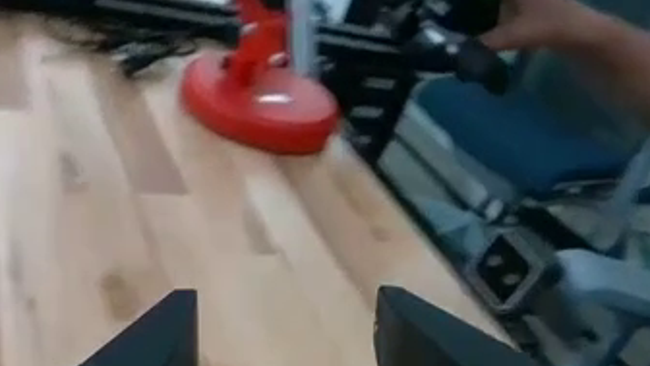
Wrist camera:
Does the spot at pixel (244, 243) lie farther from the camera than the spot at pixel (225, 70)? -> no
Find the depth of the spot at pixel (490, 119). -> 187.2 centimetres
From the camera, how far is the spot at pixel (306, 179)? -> 51.9 centimetres
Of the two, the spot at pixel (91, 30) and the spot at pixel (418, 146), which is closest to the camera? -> the spot at pixel (91, 30)
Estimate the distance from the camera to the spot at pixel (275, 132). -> 53.2 centimetres
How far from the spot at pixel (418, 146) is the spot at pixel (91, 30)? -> 207.9 centimetres
